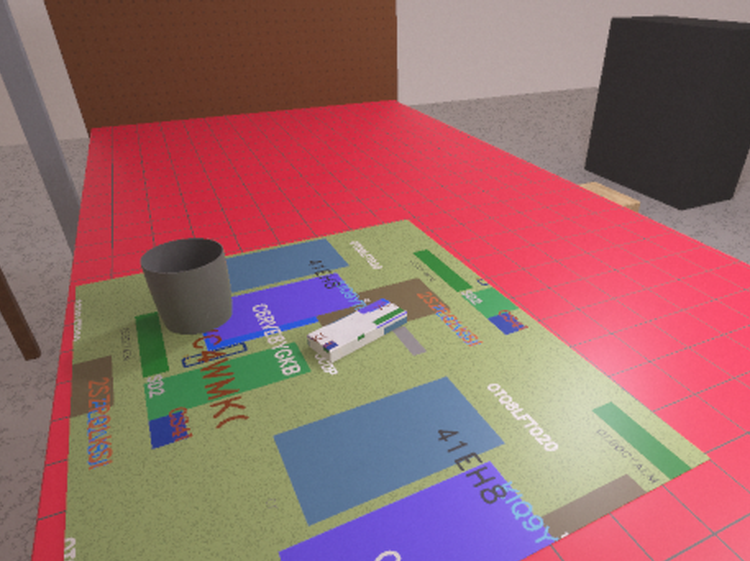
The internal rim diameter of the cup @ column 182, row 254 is 3.0 inches.
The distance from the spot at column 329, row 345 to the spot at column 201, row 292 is 5.4 inches.
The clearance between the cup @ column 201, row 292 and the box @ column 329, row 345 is 4.0 inches.
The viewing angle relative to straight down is 61°.
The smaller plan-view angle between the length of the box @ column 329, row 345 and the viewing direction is 51°.
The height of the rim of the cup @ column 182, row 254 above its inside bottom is 2.7 inches.
